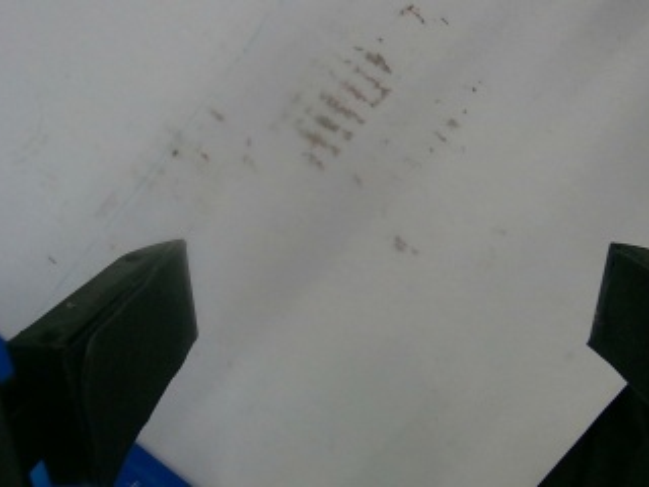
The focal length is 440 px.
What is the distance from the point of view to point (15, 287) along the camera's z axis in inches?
10.25

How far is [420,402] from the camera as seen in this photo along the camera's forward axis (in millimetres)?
258

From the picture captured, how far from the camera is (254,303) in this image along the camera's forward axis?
10.11 inches

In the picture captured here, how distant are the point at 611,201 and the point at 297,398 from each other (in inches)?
8.57

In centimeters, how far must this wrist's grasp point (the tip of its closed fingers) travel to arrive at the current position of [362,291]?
14.3

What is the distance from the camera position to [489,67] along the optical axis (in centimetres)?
24.4

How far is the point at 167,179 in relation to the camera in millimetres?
254

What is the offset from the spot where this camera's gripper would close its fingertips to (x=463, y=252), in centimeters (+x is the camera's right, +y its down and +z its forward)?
(6.5, -0.2, 13.9)

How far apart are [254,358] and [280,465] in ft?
0.221

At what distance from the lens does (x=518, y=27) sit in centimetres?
24.2

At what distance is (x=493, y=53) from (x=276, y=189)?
0.476 ft

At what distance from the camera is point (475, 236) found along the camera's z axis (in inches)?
9.87

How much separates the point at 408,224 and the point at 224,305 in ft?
0.381

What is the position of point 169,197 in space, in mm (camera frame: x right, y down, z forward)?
(-87, -26, 254)

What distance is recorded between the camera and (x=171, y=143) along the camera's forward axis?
0.252m

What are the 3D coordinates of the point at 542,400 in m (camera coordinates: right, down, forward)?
(0.131, 0.095, 0.257)

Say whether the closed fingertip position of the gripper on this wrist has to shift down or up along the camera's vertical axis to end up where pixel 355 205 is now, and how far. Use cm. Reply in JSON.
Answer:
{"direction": "up", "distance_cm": 2.9}

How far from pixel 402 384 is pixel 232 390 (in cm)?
10.0

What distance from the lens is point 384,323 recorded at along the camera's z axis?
0.256 m

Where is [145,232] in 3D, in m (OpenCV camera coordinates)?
(-0.102, -0.006, 0.256)

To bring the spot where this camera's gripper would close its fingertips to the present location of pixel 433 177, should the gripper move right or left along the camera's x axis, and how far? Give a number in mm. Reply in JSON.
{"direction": "right", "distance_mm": 46}
